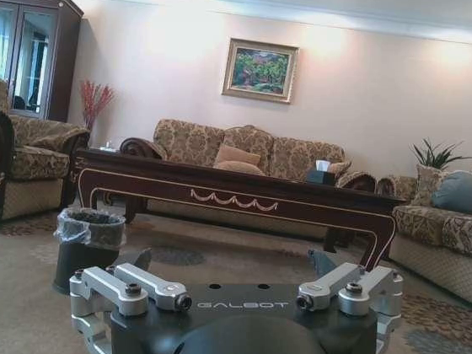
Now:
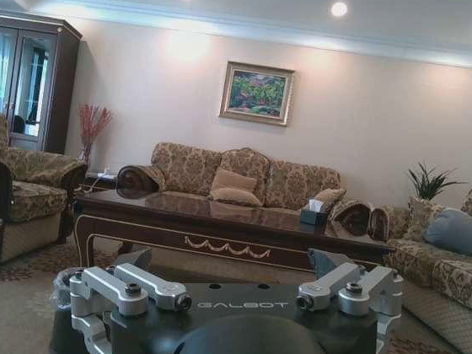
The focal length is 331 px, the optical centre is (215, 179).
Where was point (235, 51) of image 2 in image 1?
[238, 28]
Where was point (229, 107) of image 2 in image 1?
[232, 85]
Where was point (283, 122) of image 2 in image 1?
[286, 100]
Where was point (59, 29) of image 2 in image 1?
[60, 4]
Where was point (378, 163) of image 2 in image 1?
[382, 141]
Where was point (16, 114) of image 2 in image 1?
[17, 93]
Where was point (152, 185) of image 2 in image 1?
[154, 156]
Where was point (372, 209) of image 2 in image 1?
[377, 180]
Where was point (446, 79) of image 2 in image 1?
[451, 56]
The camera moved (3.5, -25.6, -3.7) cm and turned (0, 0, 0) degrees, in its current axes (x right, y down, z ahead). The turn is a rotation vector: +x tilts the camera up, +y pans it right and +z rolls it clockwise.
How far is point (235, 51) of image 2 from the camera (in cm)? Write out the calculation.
In image 1: (238, 28)
Lens distortion: small
With the camera's turn undone = (238, 28) rotated by (0, 0, 0) degrees = (238, 28)
Disparity in y = 28 - 51 = -23 px
Pixels from centre = 28 - 179 = -151 px
Depth = (focal length · move down - pixels from centre · move ahead) / disparity = (331 · (-25.6) - (-151) · (-3.7)) / (-23) = (-8473.6 - 558.7) / (-23) = -9032.3 / (-23) = 392.7 cm
